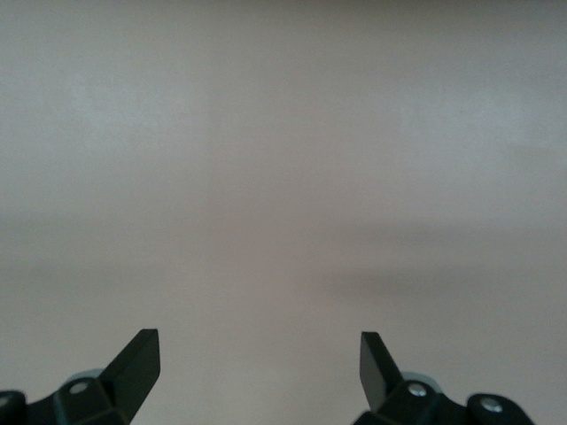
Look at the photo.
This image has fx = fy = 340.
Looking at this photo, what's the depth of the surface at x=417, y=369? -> 59 centimeters.
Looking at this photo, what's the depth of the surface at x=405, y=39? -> 50 centimeters.
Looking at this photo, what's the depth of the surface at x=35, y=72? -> 49 centimeters.
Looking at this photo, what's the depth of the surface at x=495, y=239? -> 56 centimeters.
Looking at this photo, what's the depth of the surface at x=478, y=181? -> 54 centimeters.
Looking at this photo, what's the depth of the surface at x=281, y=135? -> 52 centimeters.
